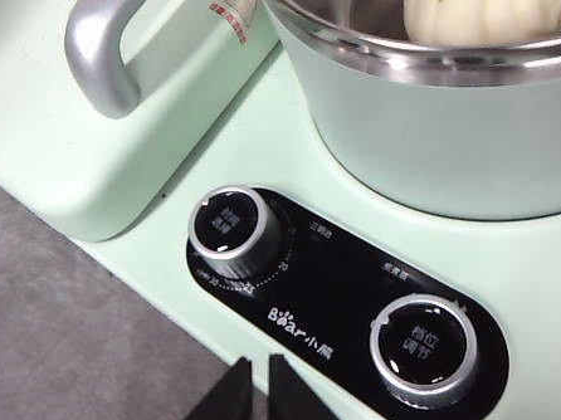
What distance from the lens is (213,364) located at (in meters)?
0.271

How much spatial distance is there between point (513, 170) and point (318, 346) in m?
0.088

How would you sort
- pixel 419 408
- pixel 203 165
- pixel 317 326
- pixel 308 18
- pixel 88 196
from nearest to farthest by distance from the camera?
pixel 308 18 < pixel 419 408 < pixel 317 326 < pixel 88 196 < pixel 203 165

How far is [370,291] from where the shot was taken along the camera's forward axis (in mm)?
209

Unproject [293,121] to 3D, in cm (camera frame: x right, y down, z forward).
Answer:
(0.6, -3.9, 25.5)

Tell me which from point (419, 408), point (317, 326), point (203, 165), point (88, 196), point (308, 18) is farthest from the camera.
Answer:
point (203, 165)

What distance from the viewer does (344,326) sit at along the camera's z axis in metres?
0.206

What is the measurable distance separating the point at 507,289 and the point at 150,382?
17.3cm

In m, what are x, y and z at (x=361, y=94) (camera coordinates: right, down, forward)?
(0.024, -0.034, 0.171)

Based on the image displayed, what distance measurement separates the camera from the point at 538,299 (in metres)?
0.194

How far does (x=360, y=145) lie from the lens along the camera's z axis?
0.203 meters

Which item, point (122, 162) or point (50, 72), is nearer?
point (122, 162)

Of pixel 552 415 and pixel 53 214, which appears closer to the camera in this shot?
pixel 552 415

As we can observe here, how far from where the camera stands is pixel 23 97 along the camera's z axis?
263 mm

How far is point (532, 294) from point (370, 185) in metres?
0.071

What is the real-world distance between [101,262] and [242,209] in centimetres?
7.7

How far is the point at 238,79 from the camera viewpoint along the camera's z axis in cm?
26.3

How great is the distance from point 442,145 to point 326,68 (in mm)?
42

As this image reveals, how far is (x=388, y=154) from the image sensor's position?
0.195m

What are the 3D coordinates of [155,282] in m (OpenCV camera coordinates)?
(-0.053, 0.031, 0.237)

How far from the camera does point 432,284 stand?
0.670ft

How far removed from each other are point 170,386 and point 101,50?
157 mm
